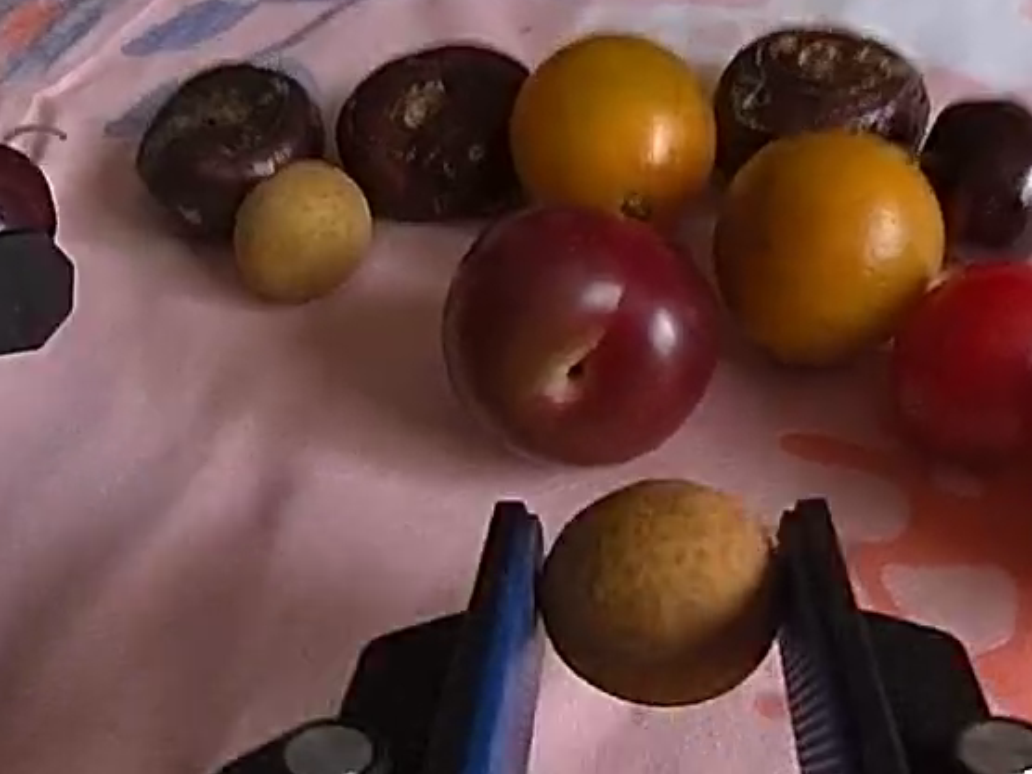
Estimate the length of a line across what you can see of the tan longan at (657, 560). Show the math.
Actual size ≈ 2.3 cm
Opposite edges: (657, 479), (657, 708)
Size in pixels = 708 - 479 = 229 px
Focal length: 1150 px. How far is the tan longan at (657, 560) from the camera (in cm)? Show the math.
Distance = focal length × actual size / size in pixels = 1150 × 2.3 / 229 = 11.6 cm
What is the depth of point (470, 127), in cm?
21.0
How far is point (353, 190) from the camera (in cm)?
20.5
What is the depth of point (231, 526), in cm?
17.4
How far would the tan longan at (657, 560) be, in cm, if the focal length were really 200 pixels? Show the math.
Distance = focal length × actual size / size in pixels = 200 × 2.3 / 229 = 2.0 cm
